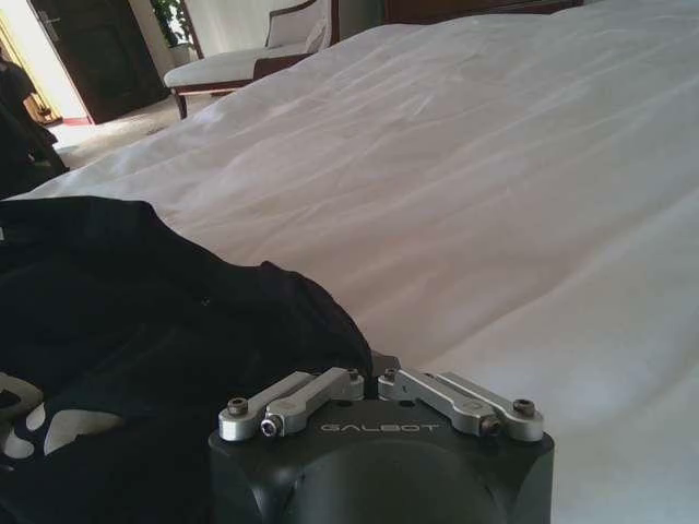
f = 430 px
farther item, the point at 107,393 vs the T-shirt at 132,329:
T-shirt at 132,329
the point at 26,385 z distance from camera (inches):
8.9
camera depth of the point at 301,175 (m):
0.501
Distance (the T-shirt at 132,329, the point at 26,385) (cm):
5.8
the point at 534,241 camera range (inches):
12.6
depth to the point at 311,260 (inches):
13.8
